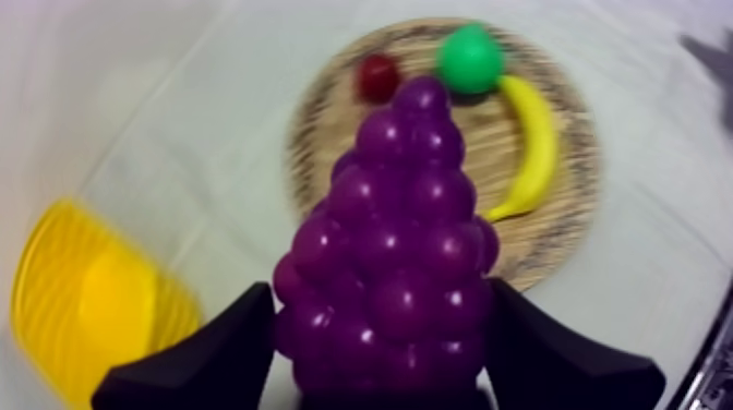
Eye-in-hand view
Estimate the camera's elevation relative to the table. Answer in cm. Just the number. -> 40.3
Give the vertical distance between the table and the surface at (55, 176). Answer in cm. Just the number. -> 5.4
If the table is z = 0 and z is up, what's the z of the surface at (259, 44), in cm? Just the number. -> 0.0
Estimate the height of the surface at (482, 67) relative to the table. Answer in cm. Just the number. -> 5.2
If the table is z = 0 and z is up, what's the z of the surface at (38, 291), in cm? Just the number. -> 7.9
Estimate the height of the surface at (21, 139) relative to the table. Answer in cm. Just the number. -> 13.5
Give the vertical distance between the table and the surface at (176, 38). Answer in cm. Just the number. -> 2.9
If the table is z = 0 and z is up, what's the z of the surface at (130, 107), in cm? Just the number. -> 1.5
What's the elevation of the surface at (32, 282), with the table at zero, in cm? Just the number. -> 9.1
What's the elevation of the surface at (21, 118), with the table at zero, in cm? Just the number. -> 15.2
